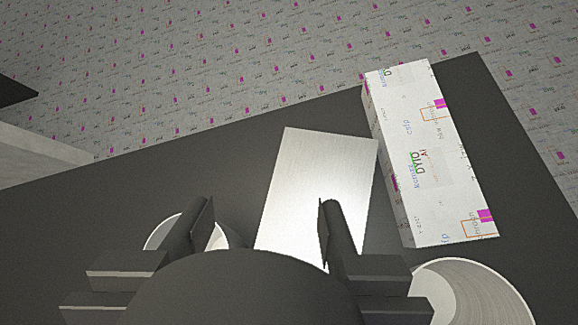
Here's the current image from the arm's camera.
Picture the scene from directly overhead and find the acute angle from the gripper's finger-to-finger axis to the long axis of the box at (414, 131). approximately 81 deg
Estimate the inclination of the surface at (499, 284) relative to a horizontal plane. approximately 80 deg
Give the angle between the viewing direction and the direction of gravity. approximately 20 deg
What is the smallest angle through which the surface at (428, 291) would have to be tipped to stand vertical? approximately 90 deg
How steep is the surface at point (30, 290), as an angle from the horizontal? approximately 0 deg
